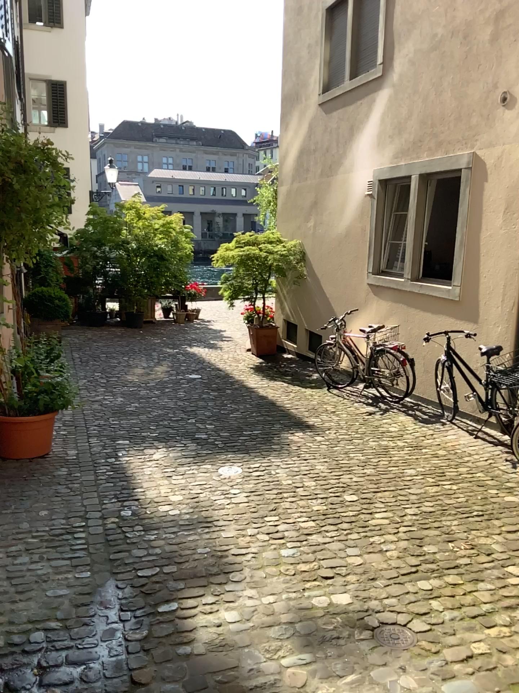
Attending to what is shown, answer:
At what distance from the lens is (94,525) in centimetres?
351

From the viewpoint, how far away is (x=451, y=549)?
10.8 ft

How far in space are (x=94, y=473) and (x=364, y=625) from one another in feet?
8.04

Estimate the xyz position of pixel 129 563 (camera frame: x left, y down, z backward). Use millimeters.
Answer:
(702, 1171, -3090)

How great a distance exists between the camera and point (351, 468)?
4598 millimetres

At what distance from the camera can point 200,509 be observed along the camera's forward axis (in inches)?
150

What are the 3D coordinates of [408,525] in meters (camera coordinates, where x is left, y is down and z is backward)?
(-0.93, 1.13, -3.61)

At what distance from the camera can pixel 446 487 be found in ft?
13.9

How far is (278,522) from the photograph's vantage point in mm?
3627

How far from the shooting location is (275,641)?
249 cm

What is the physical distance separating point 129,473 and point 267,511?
1187 mm

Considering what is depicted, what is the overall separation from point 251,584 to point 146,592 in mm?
523

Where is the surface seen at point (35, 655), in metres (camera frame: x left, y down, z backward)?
(0.92, 1.27, -2.35)

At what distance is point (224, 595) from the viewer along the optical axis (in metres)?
2.81

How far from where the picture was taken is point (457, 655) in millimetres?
2402
